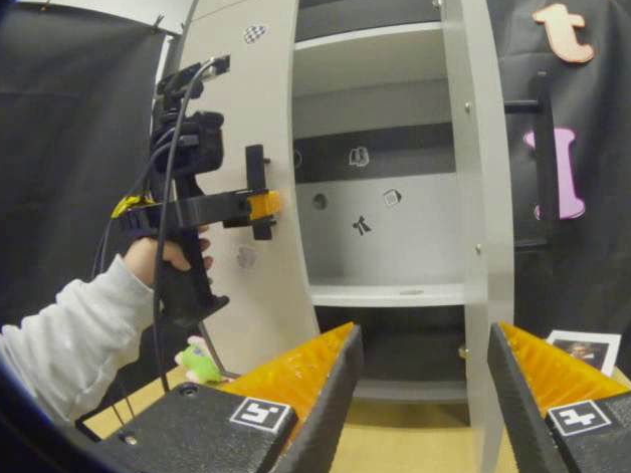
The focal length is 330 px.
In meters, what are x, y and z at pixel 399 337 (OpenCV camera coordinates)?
(0.180, 0.273, 0.709)

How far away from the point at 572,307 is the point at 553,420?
101.4cm

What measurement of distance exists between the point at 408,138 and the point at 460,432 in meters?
0.700

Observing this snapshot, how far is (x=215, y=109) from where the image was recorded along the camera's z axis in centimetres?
47.8

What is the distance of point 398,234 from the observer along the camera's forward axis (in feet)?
2.239

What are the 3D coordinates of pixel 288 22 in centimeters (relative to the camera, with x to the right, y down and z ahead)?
(-7.6, -37.0, 41.0)

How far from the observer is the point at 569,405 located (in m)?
0.059

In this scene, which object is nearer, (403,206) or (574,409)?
(574,409)

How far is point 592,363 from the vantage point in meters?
0.409

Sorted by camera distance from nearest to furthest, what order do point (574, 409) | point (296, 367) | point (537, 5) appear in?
point (574, 409) < point (296, 367) < point (537, 5)

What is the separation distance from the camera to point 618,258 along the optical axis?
0.651 m

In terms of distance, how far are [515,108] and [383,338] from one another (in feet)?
2.228

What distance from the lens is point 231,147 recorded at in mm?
477

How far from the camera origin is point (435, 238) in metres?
0.650

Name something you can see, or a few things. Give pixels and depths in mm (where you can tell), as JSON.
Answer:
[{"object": "shoe cabinet", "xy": [344, 166], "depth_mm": 691}, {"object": "pale sleeve", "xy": [73, 336]}]

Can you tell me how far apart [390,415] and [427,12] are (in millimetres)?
970

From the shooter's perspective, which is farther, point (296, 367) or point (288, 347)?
point (288, 347)

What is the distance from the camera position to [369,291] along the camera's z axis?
20.92 inches
